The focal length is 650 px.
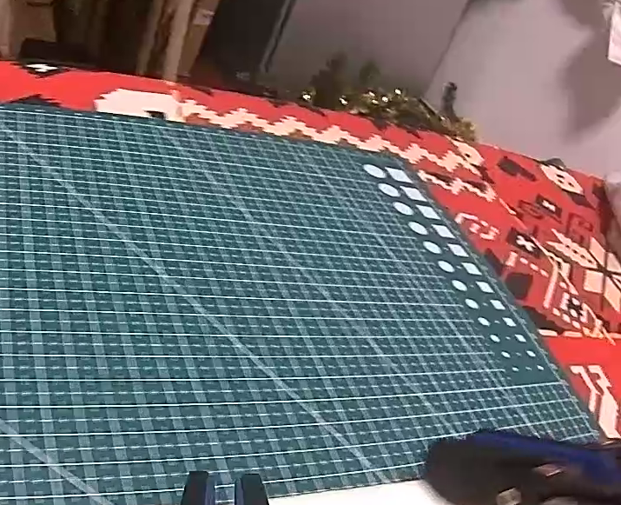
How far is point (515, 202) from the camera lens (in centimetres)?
45.5

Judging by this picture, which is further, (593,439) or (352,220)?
(352,220)

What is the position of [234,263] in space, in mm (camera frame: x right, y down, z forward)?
(-31, 5, 264)

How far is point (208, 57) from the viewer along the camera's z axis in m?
1.73

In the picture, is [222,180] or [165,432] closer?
[165,432]

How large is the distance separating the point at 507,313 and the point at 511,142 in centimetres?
149.0

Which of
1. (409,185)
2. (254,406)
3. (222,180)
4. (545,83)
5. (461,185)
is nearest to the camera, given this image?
(254,406)

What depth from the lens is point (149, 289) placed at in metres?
0.23

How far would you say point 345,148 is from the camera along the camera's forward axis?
0.40 meters

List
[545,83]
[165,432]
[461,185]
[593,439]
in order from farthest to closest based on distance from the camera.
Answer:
[545,83], [461,185], [593,439], [165,432]

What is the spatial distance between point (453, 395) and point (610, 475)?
0.11m

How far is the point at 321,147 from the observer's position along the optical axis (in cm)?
38.9

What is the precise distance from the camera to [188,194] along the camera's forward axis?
11.51 inches

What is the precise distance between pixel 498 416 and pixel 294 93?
1.51 meters

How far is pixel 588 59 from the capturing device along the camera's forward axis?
58.02 inches

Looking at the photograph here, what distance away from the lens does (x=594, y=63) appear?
1454 millimetres

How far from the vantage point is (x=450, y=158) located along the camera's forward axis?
18.46 inches

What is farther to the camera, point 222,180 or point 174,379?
point 222,180

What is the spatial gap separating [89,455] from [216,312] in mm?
82

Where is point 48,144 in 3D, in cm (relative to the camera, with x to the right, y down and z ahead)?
(-12.1, -5.3, 28.3)

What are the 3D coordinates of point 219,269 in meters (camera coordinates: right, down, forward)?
(-0.036, 0.007, 0.258)

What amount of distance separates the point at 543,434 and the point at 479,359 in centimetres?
4.4

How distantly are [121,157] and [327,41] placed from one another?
4.674ft
